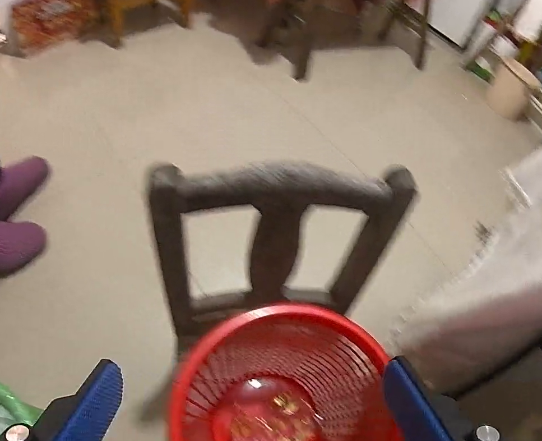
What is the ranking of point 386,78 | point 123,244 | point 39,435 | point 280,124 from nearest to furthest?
point 39,435 < point 123,244 < point 280,124 < point 386,78

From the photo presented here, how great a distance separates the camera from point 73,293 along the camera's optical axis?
671mm

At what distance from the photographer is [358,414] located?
0.309 m

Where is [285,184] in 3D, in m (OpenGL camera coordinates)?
(0.012, 0.031, -0.297)

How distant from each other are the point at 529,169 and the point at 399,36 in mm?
1445

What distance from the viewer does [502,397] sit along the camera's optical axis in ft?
1.914

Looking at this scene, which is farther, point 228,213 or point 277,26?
point 277,26

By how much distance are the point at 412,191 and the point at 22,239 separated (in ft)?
2.604

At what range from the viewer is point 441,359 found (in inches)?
12.97

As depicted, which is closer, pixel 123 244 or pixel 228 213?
pixel 123 244

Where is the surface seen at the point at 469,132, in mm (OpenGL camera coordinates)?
(879, 418, -1321)

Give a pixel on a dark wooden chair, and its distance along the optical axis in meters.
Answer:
(281,222), 0.328 meters

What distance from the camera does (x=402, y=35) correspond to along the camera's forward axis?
1782 millimetres

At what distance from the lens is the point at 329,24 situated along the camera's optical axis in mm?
1631

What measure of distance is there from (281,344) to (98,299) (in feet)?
1.674

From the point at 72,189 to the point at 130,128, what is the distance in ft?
0.892

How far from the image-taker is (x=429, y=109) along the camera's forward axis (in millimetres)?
1334

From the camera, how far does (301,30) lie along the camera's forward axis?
1.175m
